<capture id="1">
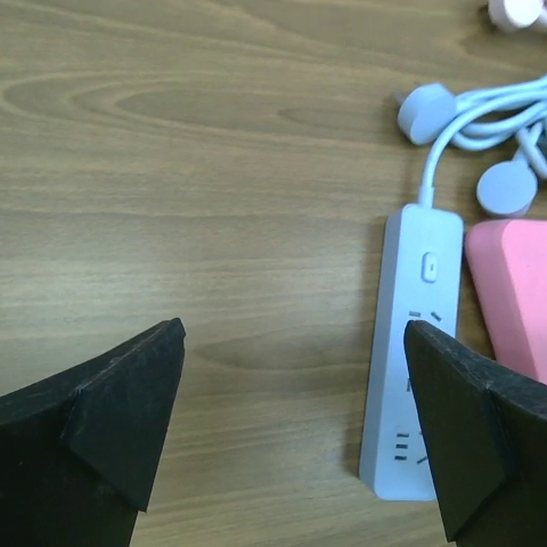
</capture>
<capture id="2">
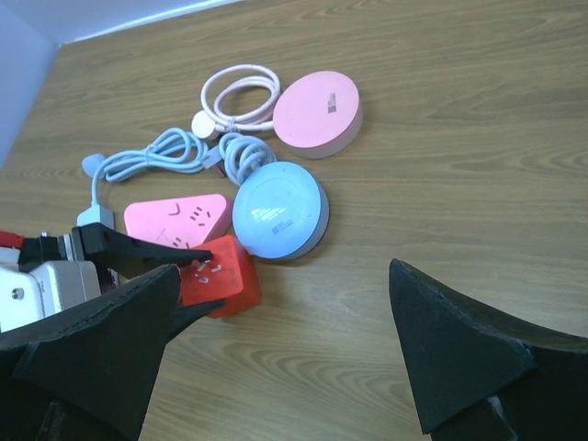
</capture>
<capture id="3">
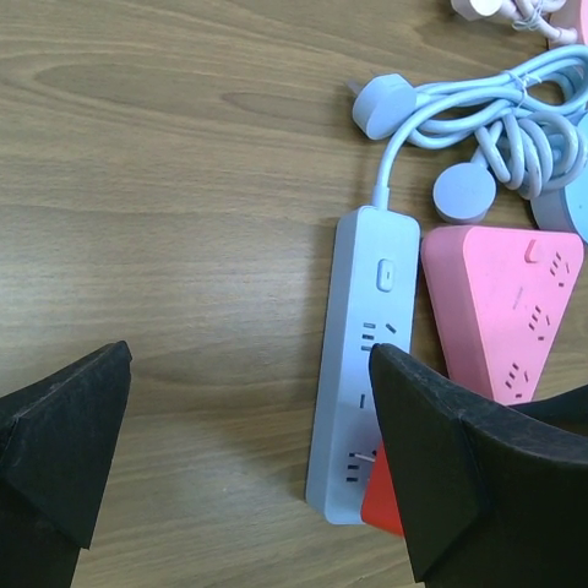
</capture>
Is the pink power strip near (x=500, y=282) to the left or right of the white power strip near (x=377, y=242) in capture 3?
Right.

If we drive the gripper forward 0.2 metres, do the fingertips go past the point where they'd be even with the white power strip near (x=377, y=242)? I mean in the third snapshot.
Yes.

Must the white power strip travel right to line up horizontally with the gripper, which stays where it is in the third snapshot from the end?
No.

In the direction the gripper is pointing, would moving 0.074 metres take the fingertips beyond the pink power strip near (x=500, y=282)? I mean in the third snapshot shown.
No.

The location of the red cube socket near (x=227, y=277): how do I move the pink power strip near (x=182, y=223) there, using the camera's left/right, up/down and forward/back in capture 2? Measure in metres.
0.066 metres right, 0.051 metres down, 0.077 metres back.

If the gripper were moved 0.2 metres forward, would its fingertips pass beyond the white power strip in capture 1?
Yes.

